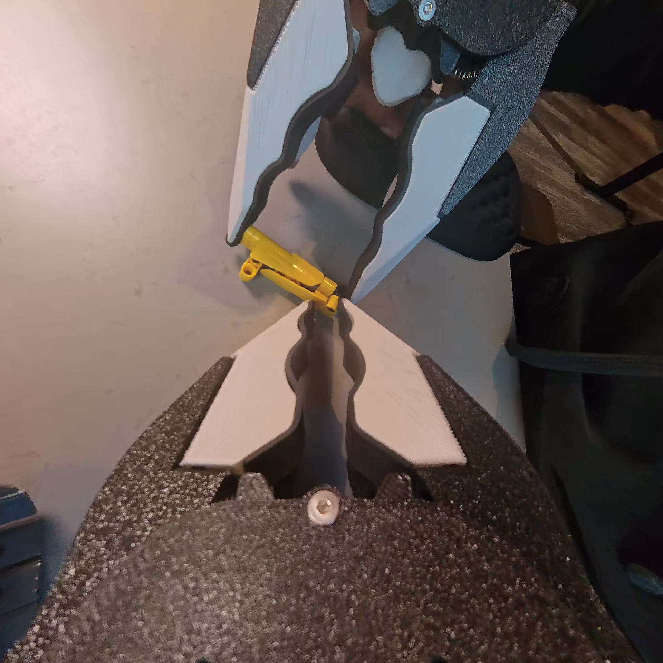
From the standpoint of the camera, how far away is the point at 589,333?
182mm

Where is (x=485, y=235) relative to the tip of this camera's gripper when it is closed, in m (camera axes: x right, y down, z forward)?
(0.117, -0.058, 0.058)

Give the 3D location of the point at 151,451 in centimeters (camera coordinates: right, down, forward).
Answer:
(-4.2, 2.8, 6.5)

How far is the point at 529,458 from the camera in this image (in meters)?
0.19

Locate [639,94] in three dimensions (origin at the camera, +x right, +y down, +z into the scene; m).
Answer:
(0.226, -0.174, 0.205)

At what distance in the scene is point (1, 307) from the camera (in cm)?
11.1

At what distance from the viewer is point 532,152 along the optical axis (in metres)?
1.74

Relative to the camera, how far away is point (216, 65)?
0.18 m

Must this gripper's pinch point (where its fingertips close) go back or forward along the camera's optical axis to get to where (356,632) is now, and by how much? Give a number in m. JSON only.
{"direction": "back", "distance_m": 0.114}

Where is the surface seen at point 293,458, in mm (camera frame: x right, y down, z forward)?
(-10, 33, 73)

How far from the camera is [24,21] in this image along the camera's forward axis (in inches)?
5.52

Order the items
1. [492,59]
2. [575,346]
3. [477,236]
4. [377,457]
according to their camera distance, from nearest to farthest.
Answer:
[377,457] < [492,59] < [575,346] < [477,236]

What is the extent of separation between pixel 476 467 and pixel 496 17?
139mm

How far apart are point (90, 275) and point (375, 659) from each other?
0.523ft

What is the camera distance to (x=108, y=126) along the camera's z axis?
0.14m

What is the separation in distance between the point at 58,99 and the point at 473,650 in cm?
24.2

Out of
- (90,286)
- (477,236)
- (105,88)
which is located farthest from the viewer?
(477,236)

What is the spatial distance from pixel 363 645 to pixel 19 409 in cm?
14.0

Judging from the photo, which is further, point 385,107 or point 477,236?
point 477,236

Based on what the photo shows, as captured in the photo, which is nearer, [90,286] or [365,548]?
[365,548]

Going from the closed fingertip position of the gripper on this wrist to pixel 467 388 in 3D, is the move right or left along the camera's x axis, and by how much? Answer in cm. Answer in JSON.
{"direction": "right", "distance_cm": 9.2}

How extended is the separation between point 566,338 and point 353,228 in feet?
0.53

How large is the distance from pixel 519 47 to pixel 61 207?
0.20m

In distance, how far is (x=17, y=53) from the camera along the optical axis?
0.14m

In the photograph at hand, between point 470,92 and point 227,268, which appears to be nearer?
point 470,92

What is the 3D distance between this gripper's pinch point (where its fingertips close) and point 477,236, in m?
0.14

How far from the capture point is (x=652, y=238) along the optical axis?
19.2 cm
